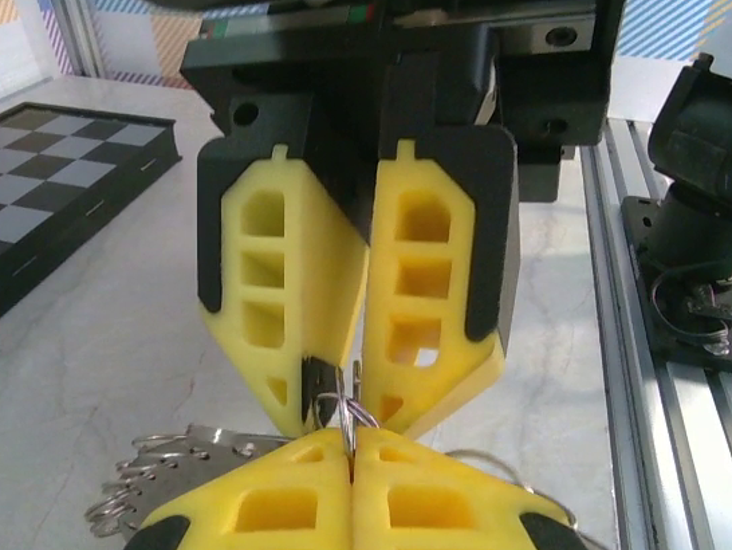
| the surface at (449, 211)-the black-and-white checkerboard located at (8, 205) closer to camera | surface at (449, 211) |
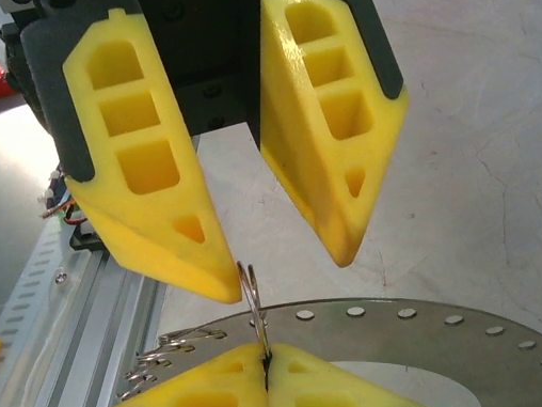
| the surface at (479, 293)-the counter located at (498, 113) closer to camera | surface at (479, 293) |
